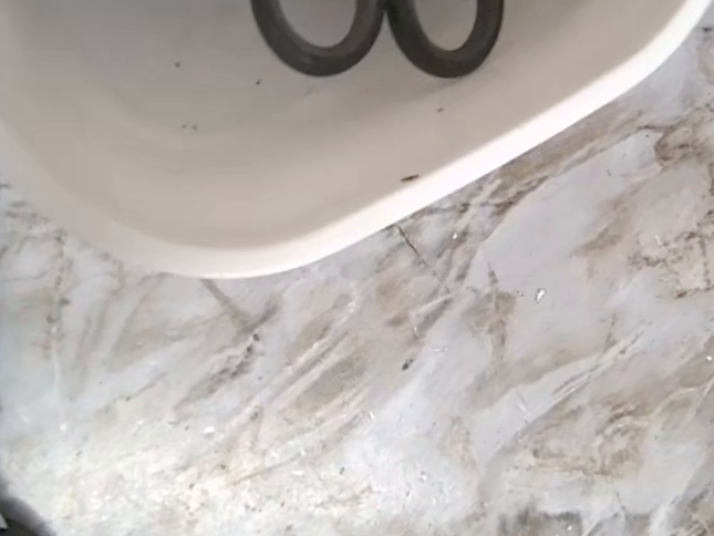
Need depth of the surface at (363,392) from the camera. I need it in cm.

22.4cm

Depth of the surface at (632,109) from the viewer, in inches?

9.0in

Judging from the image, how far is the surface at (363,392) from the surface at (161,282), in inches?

2.7in

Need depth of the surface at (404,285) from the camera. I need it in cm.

22.0cm

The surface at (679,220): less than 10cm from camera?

No

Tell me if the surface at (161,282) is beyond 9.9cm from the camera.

Yes

